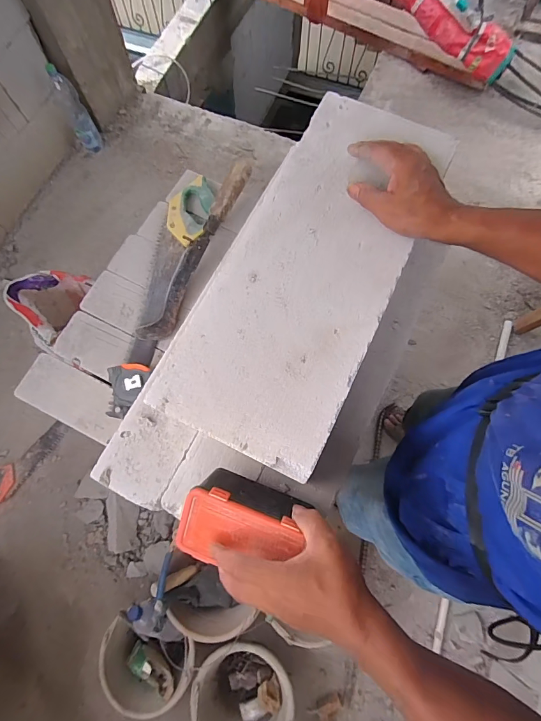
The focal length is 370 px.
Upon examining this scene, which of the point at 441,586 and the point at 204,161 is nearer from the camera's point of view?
the point at 441,586

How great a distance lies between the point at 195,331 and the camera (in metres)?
0.429

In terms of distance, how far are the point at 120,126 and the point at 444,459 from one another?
188.8 centimetres

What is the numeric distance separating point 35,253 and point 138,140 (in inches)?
26.76

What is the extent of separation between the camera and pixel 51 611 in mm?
1118

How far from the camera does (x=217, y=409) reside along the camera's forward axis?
0.404 metres

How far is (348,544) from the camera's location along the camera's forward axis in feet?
3.954

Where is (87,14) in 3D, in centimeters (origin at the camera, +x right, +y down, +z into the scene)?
(-65.1, -122.6, 132.4)

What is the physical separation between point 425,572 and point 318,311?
332 mm

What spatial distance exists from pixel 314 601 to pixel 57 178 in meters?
1.793

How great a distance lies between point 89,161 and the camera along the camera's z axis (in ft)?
5.183

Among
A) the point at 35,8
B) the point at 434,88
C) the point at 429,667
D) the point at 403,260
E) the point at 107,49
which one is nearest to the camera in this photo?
the point at 429,667

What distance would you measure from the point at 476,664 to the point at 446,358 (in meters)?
0.928

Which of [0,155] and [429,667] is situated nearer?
[429,667]

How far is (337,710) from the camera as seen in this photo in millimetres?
1078

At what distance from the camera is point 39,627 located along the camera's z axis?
1110 mm

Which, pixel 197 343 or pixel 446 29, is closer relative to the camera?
pixel 197 343

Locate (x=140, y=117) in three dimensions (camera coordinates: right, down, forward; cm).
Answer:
(-58.8, -109.7, 168.1)

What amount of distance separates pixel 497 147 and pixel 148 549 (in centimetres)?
205.5

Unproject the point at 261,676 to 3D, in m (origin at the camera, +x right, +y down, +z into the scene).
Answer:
(-0.024, 0.864, 1.020)

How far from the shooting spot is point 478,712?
0.946 ft

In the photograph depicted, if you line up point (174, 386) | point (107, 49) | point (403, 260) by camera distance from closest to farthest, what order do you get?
point (174, 386), point (403, 260), point (107, 49)

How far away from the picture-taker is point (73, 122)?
4.909 feet
